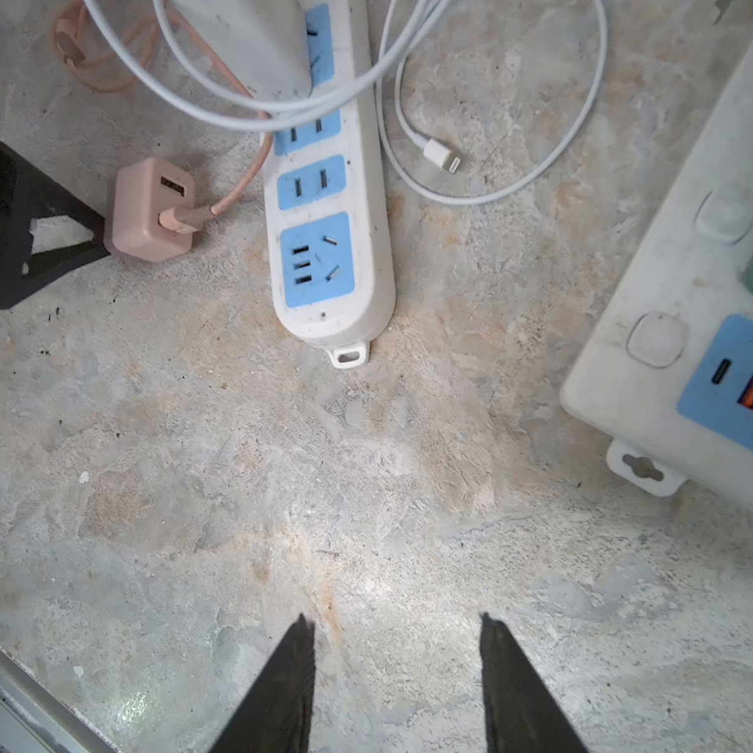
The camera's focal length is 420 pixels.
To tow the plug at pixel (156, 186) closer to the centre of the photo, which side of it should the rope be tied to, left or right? right
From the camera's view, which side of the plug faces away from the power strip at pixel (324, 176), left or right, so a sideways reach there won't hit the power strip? left
